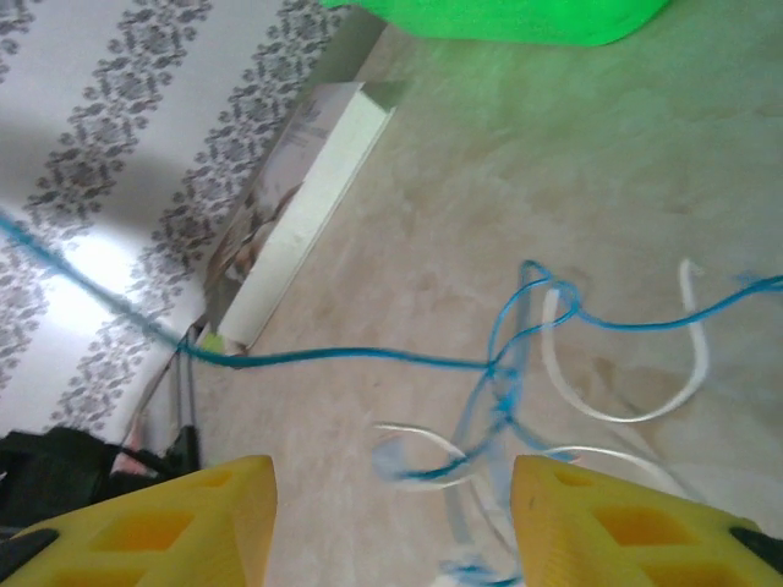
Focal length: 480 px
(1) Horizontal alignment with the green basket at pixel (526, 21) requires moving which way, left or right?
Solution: Right.
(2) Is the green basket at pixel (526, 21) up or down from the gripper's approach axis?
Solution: Up.
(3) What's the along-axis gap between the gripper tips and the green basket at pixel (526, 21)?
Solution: 8.9 in.
